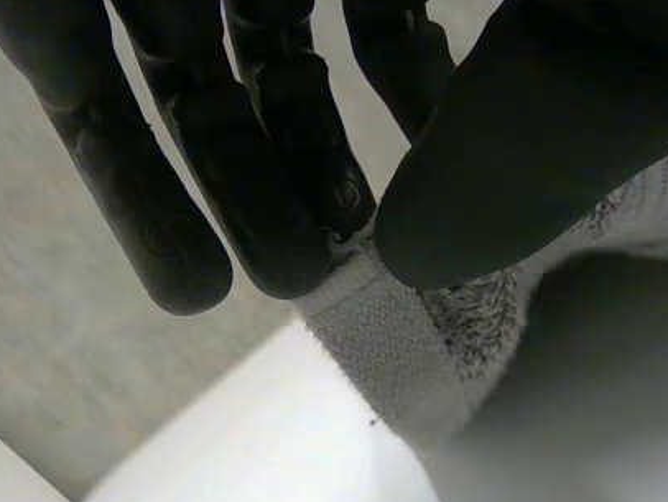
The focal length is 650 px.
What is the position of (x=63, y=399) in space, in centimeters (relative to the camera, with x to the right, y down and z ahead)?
(-27.3, 15.0, 65.1)

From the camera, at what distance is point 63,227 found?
633 mm

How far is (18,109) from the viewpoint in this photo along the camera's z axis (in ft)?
2.02

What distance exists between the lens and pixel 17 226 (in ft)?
2.05

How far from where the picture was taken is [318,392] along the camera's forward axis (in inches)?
18.19

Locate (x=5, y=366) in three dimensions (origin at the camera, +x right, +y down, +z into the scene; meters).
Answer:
(-0.322, 0.114, 0.636)

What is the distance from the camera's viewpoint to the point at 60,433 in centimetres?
65.4

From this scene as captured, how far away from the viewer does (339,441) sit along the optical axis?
0.37m

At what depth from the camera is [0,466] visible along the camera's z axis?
599mm

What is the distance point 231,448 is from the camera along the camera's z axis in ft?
1.60

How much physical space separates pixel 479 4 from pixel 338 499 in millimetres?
551

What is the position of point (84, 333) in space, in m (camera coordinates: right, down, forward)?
(-0.248, 0.083, 0.647)

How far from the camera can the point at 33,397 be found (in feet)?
2.12
